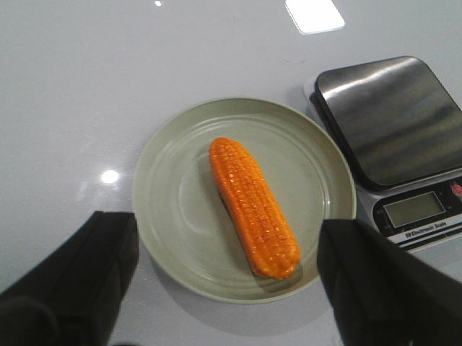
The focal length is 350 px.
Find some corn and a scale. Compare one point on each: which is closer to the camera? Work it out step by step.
Corn: pixel (268, 241), depth ≈ 27.3 cm
Scale: pixel (387, 111), depth ≈ 35.5 cm
Comparison: 27.3 < 35.5
Answer: corn
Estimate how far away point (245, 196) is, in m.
0.293
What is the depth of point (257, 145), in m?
0.358
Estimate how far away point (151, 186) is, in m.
0.316
